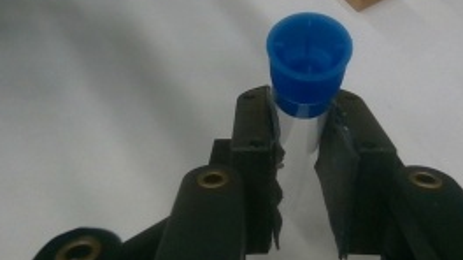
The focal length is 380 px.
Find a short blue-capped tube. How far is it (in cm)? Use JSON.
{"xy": [309, 43], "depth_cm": 6.6}
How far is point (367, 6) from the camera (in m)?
0.284
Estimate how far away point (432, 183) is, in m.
0.069
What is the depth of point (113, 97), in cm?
23.3
